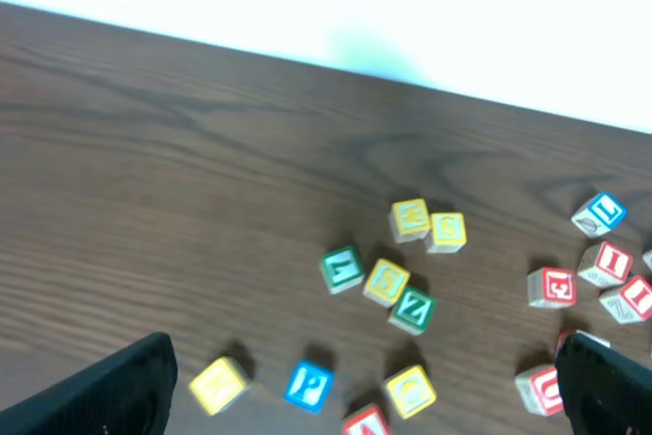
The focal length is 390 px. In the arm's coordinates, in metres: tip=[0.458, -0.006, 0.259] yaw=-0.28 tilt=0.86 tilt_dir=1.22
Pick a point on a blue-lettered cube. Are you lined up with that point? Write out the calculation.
Blue-lettered cube: at (307, 392)
Where the gripper would land if lowered straight down: (335, 373)
Offset right in the picture ≈ -0.021 m
Offset up in the picture ≈ -0.014 m
Picture right, in the arm's axes = (cos(yaw), sin(yaw)) = (cos(-0.28), sin(-0.28)) = (0.961, -0.276)
Picture up, in the arm's axes = (-sin(yaw), cos(yaw)) = (0.276, 0.961)
Move = offset right · picture right + offset up · picture up = -0.021 · (0.961, -0.276) + (-0.014) · (0.276, 0.961) = (-0.024, -0.008) m
Target = tip + move = (0.458, -0.006) + (-0.024, -0.008) = (0.434, -0.014) m
Length of the move = √((-0.024)² + (-0.008)²) = 0.025 m
Lined up (within 0.02 m)? 0.025 ≥ 0.02, so no
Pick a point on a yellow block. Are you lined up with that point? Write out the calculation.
Yellow block: at (219, 384)
Where the gripper would land if lowered straight down: (335, 373)
Offset right in the picture ≈ -0.090 m
Offset up in the picture ≈ -0.010 m
Picture right, in the arm's axes = (cos(yaw), sin(yaw)) = (cos(-0.28), sin(-0.28)) = (0.961, -0.276)
Picture up, in the arm's axes = (-sin(yaw), cos(yaw)) = (0.276, 0.961)
Move = offset right · picture right + offset up · picture up = -0.090 · (0.961, -0.276) + (-0.010) · (0.276, 0.961) = (-0.089, 0.015) m
Target = tip + move = (0.458, -0.006) + (-0.089, 0.015) = (0.369, 0.009) m
Length of the move = √((-0.089)² + 0.015²) = 0.090 m
Lined up (within 0.02 m)? 0.090 ≥ 0.02, so no
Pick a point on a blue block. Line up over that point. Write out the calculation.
Blue block: at (605, 207)
Where the gripper would land if lowered straight down: (335, 373)
Offset right in the picture ≈ 0.255 m
Offset up in the picture ≈ 0.150 m
Picture right, in the arm's axes = (cos(yaw), sin(yaw)) = (cos(-0.28), sin(-0.28)) = (0.961, -0.276)
Picture up, in the arm's axes = (-sin(yaw), cos(yaw)) = (0.276, 0.961)
Move = offset right · picture right + offset up · picture up = 0.255 · (0.961, -0.276) + 0.150 · (0.276, 0.961) = (0.286, 0.074) m
Target = tip + move = (0.458, -0.006) + (0.286, 0.074) = (0.744, 0.068) m
Length of the move = √(0.286² + 0.074²) = 0.295 m
Lined up before the move (within 0.02 m)? 0.295 ≥ 0.02, so no
